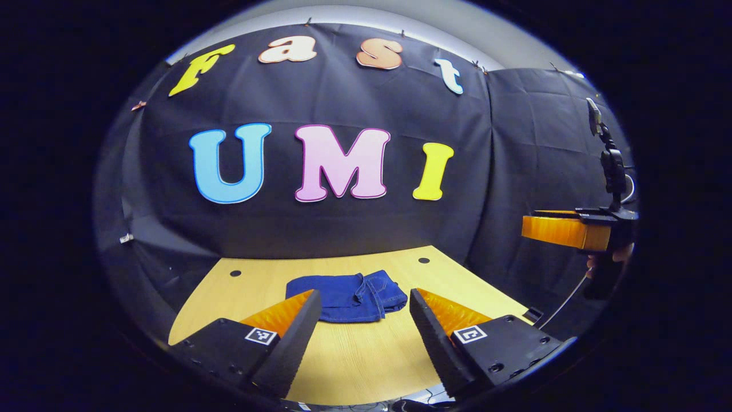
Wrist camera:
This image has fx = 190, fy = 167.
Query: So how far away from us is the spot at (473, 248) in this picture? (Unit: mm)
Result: 901 mm
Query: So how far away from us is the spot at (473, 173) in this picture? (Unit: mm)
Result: 795 mm
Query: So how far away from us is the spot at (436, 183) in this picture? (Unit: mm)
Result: 769 mm
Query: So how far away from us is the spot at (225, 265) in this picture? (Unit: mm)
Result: 607 mm
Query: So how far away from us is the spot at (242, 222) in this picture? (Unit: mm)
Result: 605 mm
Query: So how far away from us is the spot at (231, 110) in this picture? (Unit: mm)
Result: 417 mm
